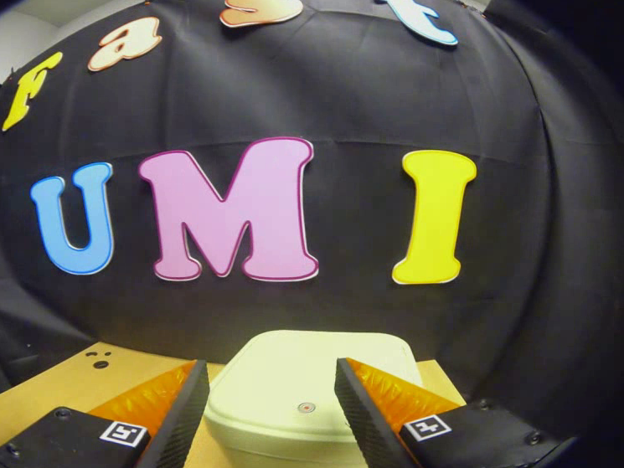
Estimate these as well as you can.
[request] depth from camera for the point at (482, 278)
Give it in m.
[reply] around 0.533 metres
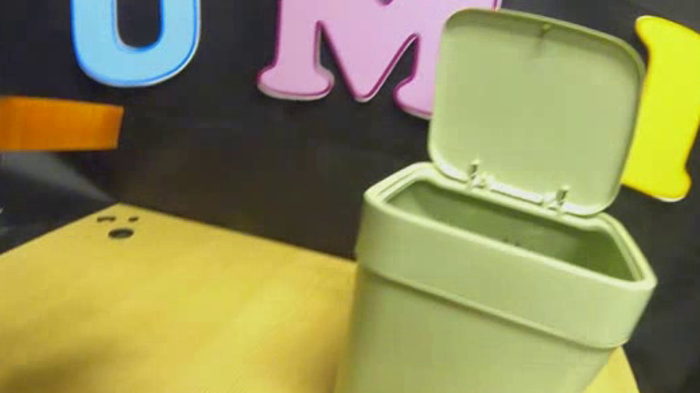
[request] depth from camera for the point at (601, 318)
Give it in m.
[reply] around 0.212 metres
